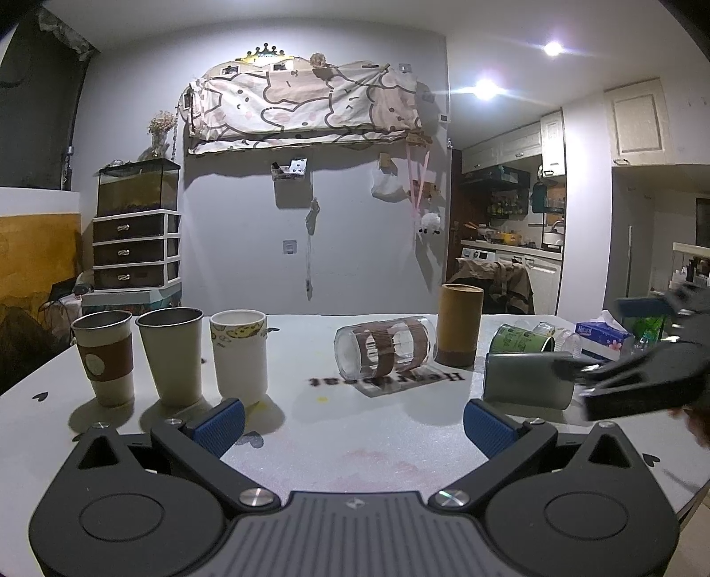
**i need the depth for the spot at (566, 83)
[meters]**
From where the picture was taken, the spot at (566, 83) is about 1.223 m away.

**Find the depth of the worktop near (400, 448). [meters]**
The picture puts the worktop near (400, 448) at a depth of 0.292 m.

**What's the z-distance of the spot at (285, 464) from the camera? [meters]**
The depth of the spot at (285, 464) is 0.264 m.

